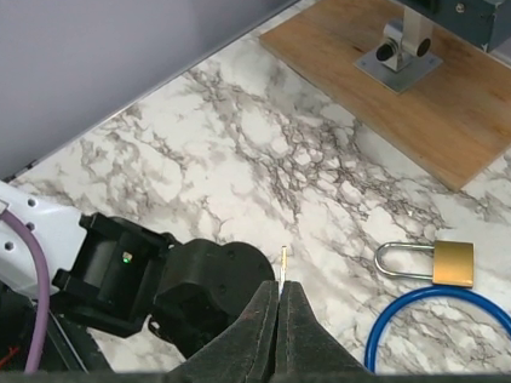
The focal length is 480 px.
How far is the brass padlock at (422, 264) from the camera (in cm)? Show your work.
True span ≈ 11.2 cm
Edges: (375, 264), (472, 264)
Span in pixels = 472 − 375 = 97 px
Depth = focal length × true span / span in pixels = 480 × 11.2 / 97 = 55.4 cm
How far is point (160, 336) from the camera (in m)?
0.41
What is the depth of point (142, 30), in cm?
77.1
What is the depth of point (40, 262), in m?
0.31
